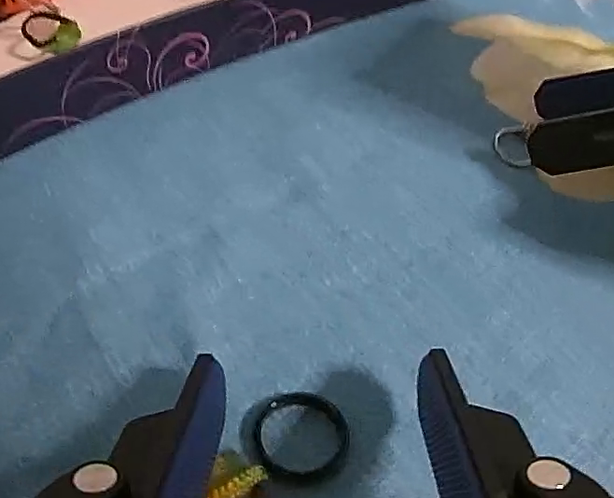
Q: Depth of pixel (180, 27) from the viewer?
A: The camera is 19.2 centimetres from pixel (180, 27).
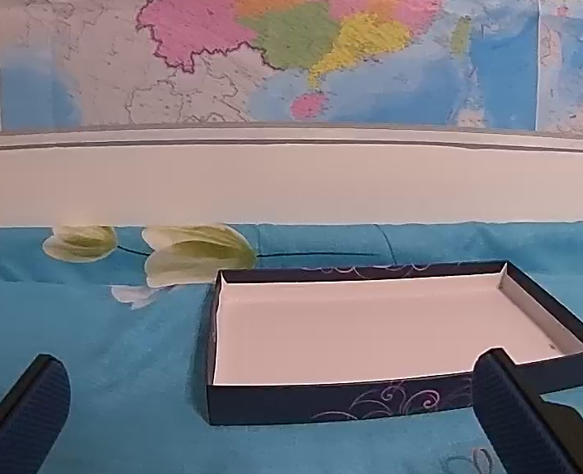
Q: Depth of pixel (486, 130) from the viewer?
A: The camera is 53.9 centimetres from pixel (486, 130).
